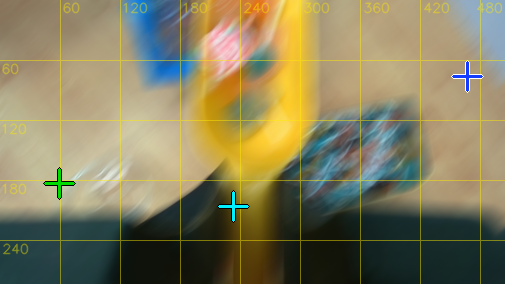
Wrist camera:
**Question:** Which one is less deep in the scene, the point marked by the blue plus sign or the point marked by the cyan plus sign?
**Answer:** The point marked by the cyan plus sign

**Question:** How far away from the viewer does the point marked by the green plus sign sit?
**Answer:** Around 12.7 inches

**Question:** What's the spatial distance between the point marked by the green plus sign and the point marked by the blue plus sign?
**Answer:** Around 24.3 inches

